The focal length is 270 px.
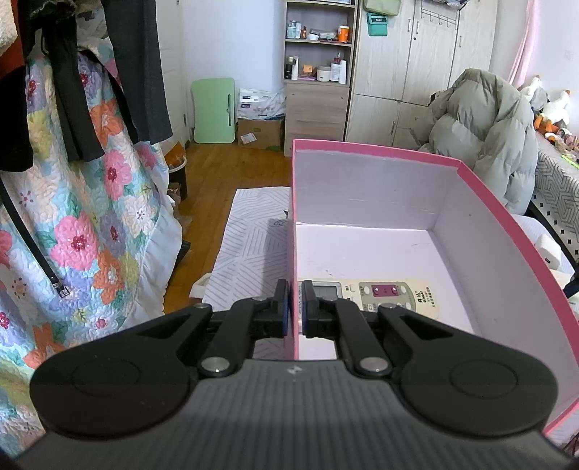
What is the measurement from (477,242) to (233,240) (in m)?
0.277

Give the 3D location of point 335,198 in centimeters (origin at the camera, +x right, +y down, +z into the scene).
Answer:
(5.1, -2.9, 31.2)

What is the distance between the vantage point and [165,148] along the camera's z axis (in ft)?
4.445

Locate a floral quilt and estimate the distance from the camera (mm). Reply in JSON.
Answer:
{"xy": [72, 224], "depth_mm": 503}

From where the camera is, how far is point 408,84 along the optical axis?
166.6cm

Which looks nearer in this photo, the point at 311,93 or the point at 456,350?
the point at 456,350

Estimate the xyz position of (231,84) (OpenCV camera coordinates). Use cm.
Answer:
(-49.7, -116.0, 200.6)

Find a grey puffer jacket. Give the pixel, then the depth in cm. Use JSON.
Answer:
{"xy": [481, 130], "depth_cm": 78.8}

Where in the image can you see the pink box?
(294, 231)

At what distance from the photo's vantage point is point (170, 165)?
4.605 feet

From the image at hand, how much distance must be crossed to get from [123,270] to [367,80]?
1.847 metres

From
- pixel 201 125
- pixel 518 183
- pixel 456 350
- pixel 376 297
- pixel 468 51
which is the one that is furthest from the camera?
pixel 201 125

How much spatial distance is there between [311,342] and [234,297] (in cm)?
8.3

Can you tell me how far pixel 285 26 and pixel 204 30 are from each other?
720mm

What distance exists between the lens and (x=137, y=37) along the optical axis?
51.7 centimetres

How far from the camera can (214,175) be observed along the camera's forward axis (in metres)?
1.868

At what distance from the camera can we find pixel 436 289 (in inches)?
10.42

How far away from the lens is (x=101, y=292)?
0.629 metres

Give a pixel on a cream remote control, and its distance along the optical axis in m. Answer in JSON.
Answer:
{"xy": [384, 294], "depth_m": 0.239}

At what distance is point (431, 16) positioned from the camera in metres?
1.268

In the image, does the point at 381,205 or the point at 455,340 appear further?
the point at 381,205
